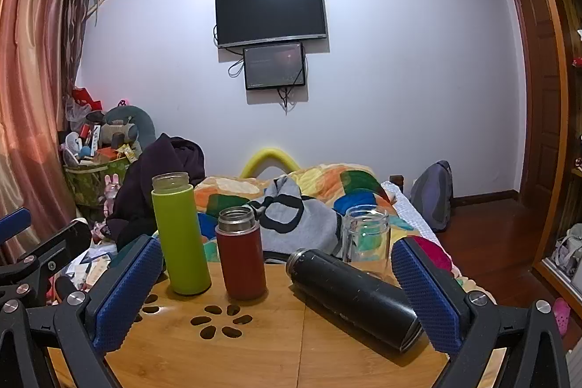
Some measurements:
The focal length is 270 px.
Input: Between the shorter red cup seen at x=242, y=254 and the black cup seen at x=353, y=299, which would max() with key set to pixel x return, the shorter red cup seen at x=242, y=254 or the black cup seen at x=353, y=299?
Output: The black cup
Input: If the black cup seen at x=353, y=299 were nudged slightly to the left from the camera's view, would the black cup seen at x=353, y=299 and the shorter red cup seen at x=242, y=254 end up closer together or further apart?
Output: Closer together
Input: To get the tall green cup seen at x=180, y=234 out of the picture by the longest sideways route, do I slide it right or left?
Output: Right
